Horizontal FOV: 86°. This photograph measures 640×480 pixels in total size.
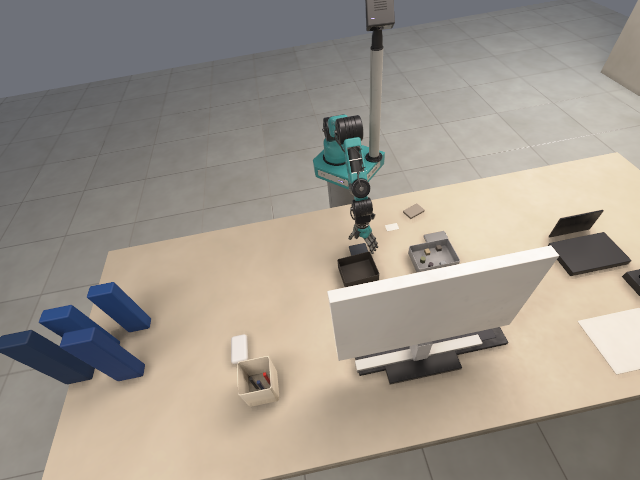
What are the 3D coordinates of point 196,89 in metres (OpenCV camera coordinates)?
(-1.627, -1.982, 4.519)

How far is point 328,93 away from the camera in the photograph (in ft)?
13.481

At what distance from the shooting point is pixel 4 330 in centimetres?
240.7

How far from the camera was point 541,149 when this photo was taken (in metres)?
3.082

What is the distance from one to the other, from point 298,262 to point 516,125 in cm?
294.7

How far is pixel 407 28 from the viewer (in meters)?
5.134

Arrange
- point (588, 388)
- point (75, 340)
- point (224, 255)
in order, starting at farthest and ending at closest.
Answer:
point (224, 255) → point (588, 388) → point (75, 340)

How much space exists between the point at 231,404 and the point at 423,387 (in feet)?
2.201

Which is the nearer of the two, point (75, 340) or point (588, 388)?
point (75, 340)

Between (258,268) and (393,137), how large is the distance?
7.863 feet

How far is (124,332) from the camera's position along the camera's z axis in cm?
142.9

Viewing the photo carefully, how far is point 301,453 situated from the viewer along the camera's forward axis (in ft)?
3.573

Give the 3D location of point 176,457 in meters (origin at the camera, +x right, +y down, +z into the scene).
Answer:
(-0.467, 0.708, 1.116)

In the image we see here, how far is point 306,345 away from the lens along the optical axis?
1316 mm

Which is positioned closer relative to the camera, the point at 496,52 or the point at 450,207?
the point at 450,207

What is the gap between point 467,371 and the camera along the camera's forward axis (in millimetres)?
1199

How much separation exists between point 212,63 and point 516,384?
5403mm

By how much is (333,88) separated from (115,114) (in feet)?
8.988

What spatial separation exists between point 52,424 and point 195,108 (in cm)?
347.1

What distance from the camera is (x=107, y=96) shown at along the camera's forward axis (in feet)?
15.238

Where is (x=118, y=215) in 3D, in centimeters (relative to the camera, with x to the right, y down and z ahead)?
(-180.2, -21.9, 306.8)

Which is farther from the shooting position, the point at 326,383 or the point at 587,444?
the point at 587,444

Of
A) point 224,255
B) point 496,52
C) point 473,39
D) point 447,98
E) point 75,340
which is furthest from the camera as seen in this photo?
point 473,39
